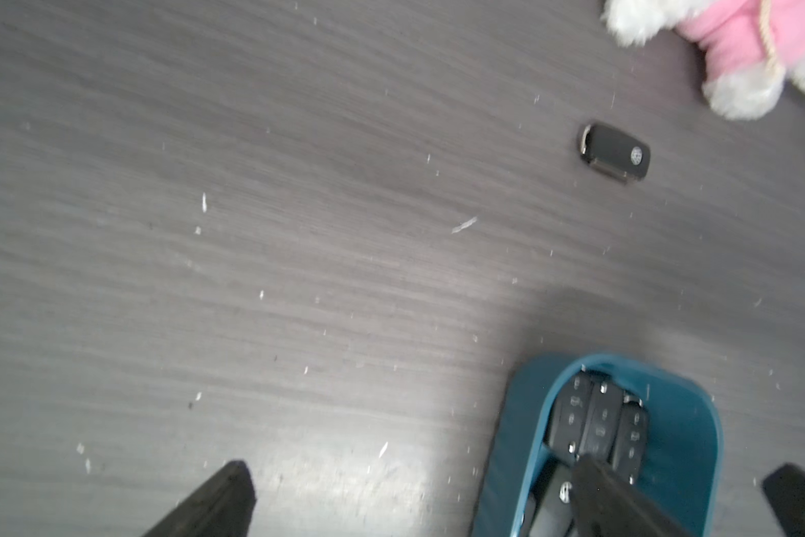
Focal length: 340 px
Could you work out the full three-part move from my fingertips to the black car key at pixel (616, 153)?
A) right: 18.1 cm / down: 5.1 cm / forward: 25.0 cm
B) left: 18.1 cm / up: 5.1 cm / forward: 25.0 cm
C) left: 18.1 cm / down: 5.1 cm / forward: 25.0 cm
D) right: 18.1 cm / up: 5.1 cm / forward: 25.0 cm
D
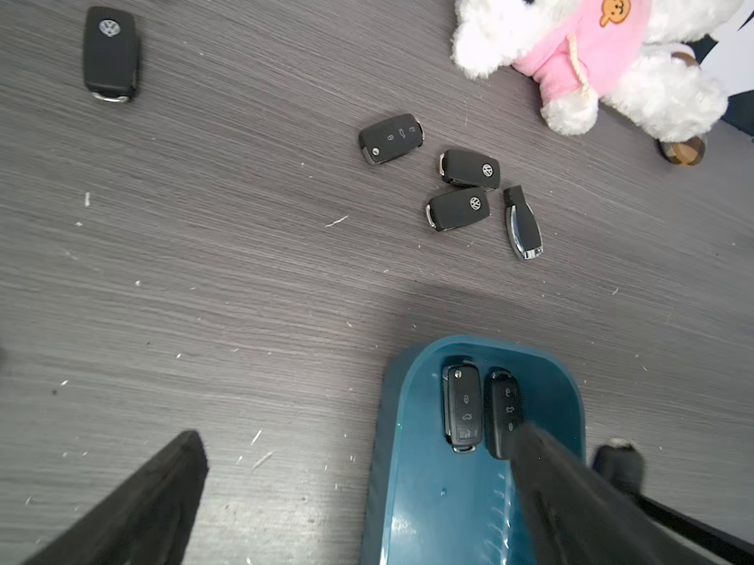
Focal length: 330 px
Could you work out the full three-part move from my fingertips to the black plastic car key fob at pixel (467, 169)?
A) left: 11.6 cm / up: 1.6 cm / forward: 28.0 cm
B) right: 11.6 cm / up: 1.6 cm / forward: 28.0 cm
B
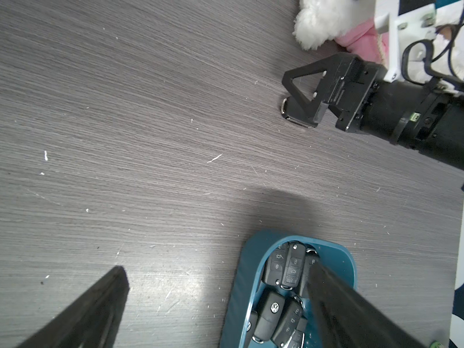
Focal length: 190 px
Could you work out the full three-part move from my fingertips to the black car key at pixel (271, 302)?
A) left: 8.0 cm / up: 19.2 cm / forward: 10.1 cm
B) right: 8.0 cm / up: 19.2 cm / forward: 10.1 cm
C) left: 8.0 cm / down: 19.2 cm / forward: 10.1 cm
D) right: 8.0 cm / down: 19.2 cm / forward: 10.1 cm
D
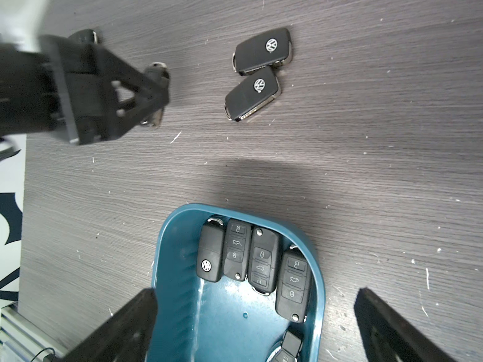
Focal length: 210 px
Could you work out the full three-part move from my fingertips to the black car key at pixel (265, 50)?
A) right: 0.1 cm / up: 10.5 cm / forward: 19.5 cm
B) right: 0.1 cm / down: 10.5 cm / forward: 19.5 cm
A
